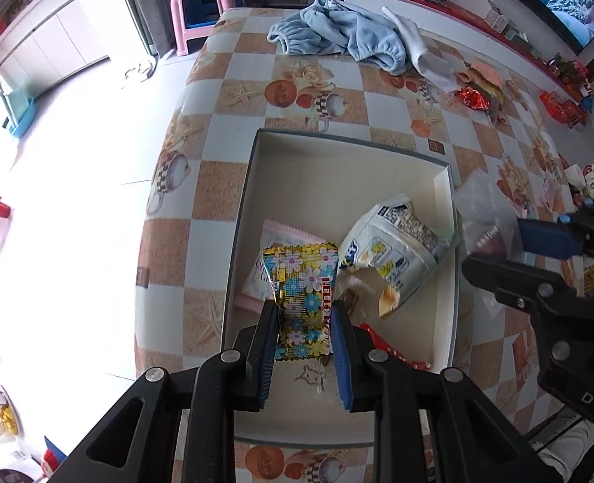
Next, the distance between the blue cloth near (342, 38) and the big white bag near (396, 252). Tell me briefly.
About 31 cm apart.
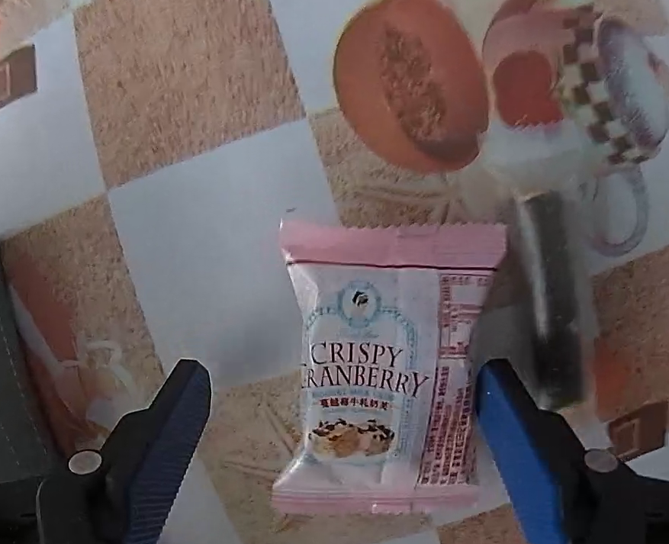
Next, the distance between the dark bar near (548, 292) and the spot at pixel (48, 20). Tell me briefly.
About 18 cm apart.
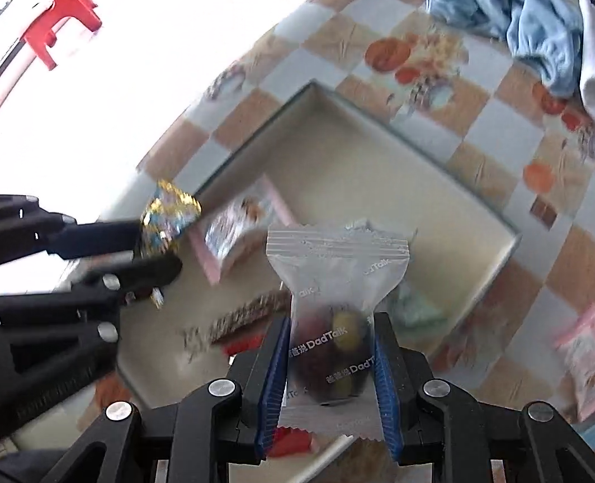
Next, the distance between the spot at pixel (329, 389) and the thin brown bar near (248, 320). Tell me briefly.
About 15 cm apart.
